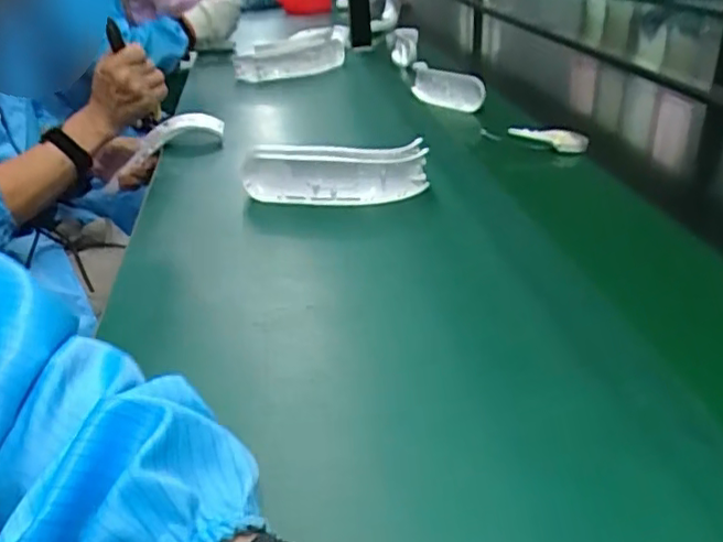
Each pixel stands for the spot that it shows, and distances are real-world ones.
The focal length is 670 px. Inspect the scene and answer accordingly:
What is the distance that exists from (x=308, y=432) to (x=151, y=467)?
9.15 inches

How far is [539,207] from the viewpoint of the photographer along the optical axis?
0.655 metres

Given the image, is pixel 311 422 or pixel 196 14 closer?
pixel 311 422

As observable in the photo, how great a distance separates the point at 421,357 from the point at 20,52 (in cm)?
94.0

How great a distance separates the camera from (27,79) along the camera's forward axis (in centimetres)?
110.4

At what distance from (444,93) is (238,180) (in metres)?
0.445

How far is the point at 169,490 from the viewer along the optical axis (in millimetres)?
221

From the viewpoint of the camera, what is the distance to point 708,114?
180.0 cm

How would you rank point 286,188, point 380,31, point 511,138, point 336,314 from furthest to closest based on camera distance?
1. point 380,31
2. point 511,138
3. point 286,188
4. point 336,314

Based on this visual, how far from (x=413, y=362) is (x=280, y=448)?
0.350 ft

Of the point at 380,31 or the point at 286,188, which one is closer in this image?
the point at 286,188

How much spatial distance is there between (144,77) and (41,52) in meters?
0.371

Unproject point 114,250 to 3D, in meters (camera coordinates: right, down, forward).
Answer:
(-0.358, -0.029, 0.953)

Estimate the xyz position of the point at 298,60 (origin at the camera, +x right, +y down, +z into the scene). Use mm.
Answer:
(-114, -380, 1200)

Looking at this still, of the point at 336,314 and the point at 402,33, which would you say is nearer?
the point at 336,314

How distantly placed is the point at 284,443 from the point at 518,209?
0.349 metres

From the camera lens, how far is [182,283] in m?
0.607

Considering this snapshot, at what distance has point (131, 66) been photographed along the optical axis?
2.509ft

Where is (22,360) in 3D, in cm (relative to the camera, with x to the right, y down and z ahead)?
(-13.6, 3.6, 26.3)

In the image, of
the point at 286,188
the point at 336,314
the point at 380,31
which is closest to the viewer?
the point at 336,314

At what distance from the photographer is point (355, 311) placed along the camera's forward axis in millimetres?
507

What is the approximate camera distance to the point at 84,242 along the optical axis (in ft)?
3.082

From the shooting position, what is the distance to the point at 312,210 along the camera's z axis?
0.710 meters
